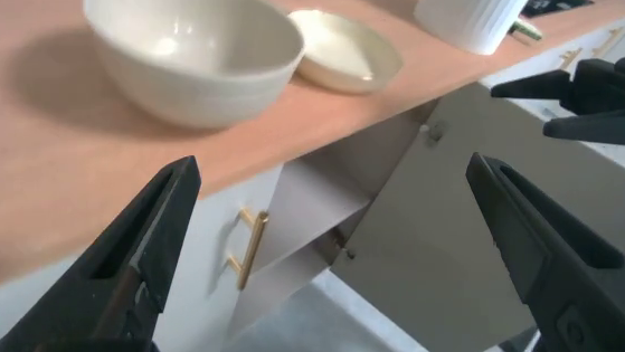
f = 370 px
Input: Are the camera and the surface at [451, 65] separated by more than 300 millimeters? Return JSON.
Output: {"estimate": true}
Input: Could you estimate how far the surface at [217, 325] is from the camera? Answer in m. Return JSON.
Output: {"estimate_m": 0.559}
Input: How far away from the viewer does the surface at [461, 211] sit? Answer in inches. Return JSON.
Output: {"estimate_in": 26.8}
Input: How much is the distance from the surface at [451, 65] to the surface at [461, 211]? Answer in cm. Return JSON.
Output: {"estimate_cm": 28.0}
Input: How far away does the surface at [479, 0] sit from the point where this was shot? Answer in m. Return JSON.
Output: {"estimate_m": 0.547}
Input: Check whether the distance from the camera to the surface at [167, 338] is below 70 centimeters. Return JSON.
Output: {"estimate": true}
